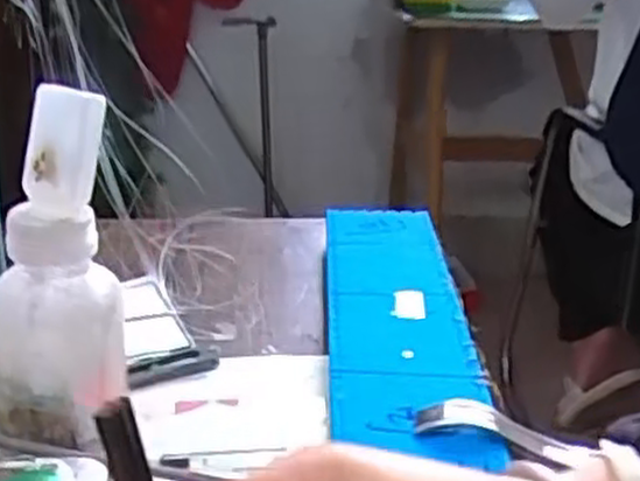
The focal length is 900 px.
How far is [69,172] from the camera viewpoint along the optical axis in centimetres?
41.6

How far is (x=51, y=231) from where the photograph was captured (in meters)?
0.396

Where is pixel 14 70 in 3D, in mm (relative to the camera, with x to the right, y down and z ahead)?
(-195, -108, 566)

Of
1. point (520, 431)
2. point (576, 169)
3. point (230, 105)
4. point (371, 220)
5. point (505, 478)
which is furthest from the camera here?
point (230, 105)

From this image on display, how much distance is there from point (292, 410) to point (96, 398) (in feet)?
0.358

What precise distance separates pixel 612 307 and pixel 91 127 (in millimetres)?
1361

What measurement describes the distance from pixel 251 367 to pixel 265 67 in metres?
1.377

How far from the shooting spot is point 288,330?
0.570 meters

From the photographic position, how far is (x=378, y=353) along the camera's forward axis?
19.47 inches

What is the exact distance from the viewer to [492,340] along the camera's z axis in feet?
6.874

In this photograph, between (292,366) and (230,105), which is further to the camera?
(230,105)

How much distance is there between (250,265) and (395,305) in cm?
15.8

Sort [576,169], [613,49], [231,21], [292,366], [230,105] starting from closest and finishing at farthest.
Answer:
[292,366], [613,49], [576,169], [231,21], [230,105]

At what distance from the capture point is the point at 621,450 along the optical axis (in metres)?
0.285

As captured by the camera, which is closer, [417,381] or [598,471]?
[598,471]

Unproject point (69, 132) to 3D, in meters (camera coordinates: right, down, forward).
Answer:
(-0.115, -0.049, 0.407)

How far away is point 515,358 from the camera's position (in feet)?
5.936

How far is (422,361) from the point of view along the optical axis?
484mm

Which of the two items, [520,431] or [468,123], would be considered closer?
[520,431]

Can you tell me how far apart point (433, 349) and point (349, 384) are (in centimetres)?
6.0

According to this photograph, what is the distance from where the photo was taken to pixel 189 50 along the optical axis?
1.828m

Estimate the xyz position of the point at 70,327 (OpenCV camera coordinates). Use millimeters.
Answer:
(-114, 40, 408)

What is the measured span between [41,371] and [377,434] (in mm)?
159
